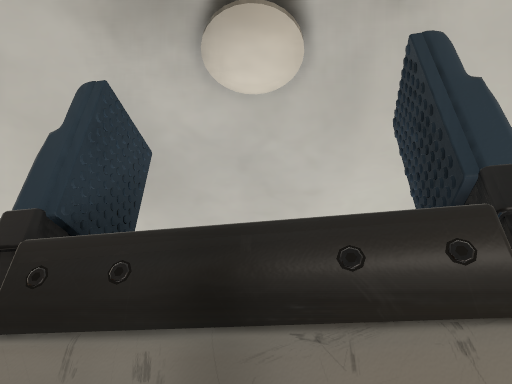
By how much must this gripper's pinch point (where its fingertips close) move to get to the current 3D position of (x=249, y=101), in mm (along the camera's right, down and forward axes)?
(-4, -14, 52)

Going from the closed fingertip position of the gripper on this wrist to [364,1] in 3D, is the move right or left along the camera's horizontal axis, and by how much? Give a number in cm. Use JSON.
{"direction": "right", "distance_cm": 4.1}

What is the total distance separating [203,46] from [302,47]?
4.0 centimetres

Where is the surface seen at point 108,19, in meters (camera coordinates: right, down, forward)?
(-0.059, -0.069, 0.145)

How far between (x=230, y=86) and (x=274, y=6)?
1.53 inches

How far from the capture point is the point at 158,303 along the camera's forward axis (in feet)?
0.212

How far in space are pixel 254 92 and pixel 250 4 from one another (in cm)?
3.9

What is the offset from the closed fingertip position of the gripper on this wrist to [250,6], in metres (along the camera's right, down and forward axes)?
(-0.003, -0.036, 0.004)

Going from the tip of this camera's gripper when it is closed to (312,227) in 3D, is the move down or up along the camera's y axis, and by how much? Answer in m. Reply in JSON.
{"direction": "down", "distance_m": 0.038}

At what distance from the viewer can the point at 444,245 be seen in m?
0.061

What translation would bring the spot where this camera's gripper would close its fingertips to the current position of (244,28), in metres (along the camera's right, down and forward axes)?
(-0.005, -0.030, 0.008)

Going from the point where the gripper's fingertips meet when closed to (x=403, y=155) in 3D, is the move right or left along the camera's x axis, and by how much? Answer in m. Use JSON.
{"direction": "right", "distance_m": 0.048}

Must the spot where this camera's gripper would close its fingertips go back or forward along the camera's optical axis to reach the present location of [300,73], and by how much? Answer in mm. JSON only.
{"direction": "forward", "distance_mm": 38}

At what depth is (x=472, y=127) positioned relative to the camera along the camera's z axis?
0.266 ft

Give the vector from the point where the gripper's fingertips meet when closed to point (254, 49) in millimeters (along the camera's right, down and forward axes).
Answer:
(-1, -25, 15)

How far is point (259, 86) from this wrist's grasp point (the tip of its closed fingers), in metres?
0.034

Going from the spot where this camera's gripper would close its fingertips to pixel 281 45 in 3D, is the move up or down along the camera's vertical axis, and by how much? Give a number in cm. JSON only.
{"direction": "up", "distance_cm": 2.6}

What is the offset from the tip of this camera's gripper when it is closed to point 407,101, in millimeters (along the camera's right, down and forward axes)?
(45, 4, -17)

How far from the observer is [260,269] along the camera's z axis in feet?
0.212

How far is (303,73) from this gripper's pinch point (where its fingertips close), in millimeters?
49
